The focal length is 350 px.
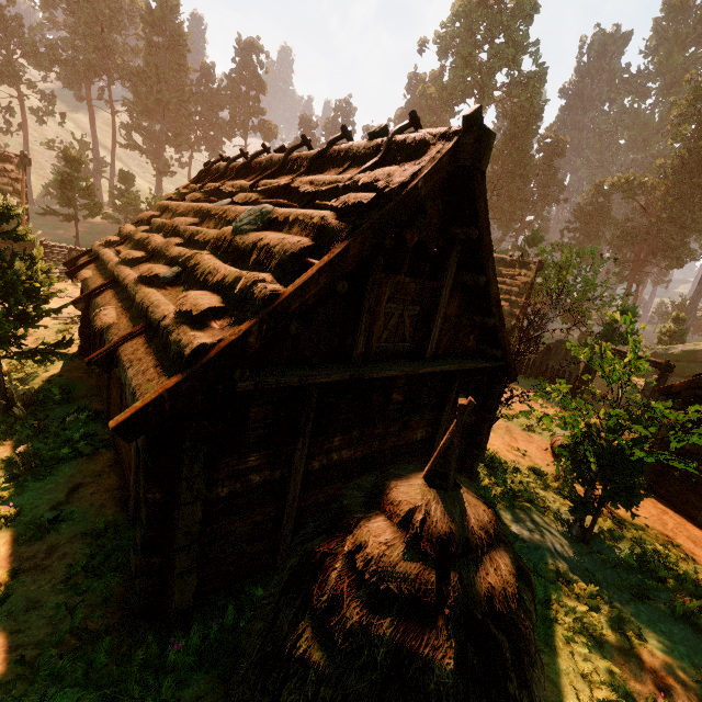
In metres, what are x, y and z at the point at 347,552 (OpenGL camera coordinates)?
(-0.04, -1.85, -3.22)

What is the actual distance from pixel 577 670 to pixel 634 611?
2626mm

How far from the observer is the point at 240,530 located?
5.54 meters

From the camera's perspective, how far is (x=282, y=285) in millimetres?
4750

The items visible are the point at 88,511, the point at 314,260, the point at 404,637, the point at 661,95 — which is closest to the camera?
the point at 404,637

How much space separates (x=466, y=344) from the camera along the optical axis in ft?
28.4

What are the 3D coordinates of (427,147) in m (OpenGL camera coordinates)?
(1.24, 3.32, -5.73)

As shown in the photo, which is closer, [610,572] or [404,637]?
[404,637]

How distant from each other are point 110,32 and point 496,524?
2929 inches

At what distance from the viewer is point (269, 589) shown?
422 cm

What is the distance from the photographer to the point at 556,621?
6355 millimetres

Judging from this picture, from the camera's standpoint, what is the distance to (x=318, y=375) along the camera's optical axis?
17.5ft

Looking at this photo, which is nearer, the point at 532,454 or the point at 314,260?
the point at 314,260

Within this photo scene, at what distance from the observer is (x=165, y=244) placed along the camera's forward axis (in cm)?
830

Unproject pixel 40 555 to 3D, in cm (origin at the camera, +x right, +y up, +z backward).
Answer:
(-503, -331, -568)

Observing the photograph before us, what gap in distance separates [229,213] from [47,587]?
7203mm

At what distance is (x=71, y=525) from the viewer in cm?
630

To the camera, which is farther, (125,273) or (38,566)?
(125,273)

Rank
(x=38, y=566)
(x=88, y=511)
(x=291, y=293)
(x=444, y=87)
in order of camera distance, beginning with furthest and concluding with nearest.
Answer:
(x=444, y=87), (x=88, y=511), (x=38, y=566), (x=291, y=293)

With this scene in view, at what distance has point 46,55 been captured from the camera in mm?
44812

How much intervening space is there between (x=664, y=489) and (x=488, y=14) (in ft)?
213

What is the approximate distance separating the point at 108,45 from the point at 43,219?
24579 millimetres

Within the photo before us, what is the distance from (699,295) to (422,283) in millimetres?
55738
